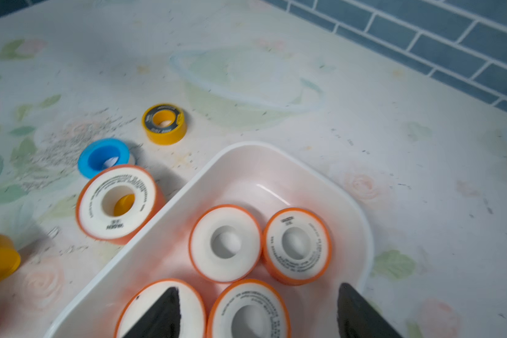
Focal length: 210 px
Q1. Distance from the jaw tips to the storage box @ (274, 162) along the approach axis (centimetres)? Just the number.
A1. 15.3

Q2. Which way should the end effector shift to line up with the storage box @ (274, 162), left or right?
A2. right

